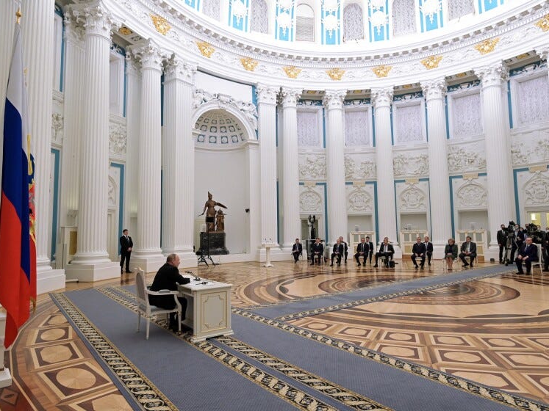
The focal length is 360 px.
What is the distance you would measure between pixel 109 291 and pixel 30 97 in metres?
4.16

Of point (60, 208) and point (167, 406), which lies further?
point (60, 208)

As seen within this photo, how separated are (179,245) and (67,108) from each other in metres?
5.42

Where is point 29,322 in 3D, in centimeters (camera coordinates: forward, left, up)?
(500, 335, -161)

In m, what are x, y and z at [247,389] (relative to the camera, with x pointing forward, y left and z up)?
(2.87, 0.21, -1.46)

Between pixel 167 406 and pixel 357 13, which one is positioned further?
pixel 357 13

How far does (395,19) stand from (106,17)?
13.4 metres

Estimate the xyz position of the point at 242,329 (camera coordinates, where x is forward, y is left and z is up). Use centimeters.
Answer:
(467, 41, -160)

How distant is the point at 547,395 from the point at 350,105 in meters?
16.9

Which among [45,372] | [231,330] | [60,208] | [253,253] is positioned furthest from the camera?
[253,253]

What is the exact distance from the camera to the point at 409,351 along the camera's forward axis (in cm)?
378

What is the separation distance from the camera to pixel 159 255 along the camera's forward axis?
38.6 feet

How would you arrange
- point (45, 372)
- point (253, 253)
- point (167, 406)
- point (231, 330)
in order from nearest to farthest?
1. point (167, 406)
2. point (45, 372)
3. point (231, 330)
4. point (253, 253)

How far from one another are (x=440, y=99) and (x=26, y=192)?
54.8ft

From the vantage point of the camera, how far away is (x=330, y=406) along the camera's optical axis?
2.56m

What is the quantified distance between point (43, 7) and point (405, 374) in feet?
30.4

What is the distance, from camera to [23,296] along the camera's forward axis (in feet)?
10.1

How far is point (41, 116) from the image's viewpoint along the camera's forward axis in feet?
23.9

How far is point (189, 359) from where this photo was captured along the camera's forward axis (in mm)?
3556

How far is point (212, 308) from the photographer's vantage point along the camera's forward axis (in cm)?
435

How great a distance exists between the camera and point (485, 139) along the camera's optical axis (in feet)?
49.5

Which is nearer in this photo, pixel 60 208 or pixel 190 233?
pixel 60 208

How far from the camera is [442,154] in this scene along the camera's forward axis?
15.9 meters
